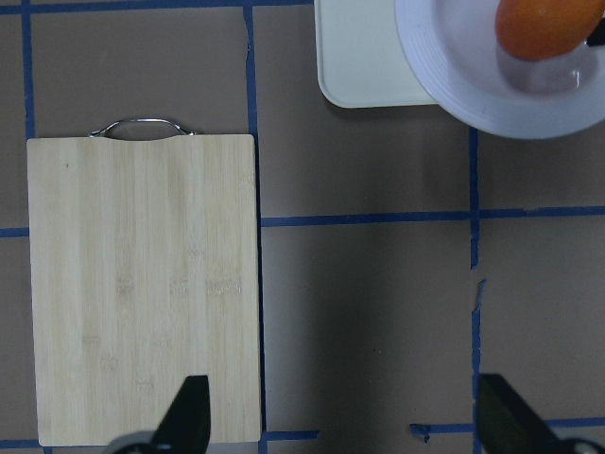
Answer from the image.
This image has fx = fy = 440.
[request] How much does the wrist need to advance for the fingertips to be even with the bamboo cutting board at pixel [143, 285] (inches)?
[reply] 12.2 in
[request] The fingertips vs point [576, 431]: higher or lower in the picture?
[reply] higher
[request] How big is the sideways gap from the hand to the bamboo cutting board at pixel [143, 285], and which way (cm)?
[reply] 19.0 cm to the left
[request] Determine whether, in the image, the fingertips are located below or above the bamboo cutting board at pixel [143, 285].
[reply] below
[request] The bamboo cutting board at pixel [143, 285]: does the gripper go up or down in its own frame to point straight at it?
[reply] down
